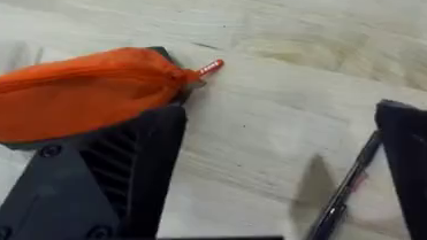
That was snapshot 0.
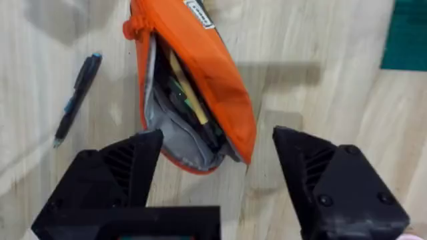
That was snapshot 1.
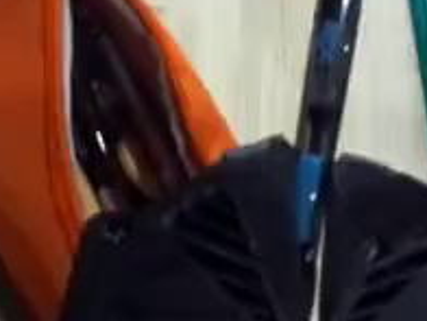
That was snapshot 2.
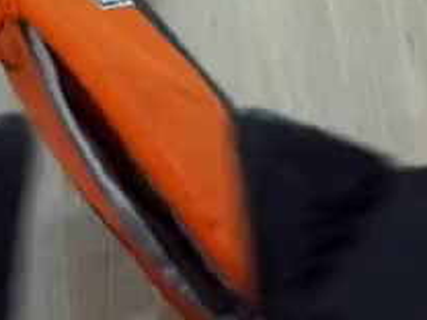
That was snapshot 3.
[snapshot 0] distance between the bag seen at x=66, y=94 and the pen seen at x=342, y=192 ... 278 mm
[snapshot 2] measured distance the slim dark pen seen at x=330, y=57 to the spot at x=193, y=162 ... 124 mm
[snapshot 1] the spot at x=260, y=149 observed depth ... 337 mm
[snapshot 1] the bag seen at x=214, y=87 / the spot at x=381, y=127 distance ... 242 mm
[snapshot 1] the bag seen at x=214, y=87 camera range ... 235 mm
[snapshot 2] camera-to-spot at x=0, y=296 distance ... 344 mm
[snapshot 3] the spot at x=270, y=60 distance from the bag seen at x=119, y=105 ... 114 mm
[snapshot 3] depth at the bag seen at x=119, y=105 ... 306 mm
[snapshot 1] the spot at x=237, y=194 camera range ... 354 mm
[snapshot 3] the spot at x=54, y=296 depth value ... 406 mm
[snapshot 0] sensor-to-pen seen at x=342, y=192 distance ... 375 mm
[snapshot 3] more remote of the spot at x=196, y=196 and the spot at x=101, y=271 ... the spot at x=101, y=271
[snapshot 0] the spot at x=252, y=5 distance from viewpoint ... 457 mm
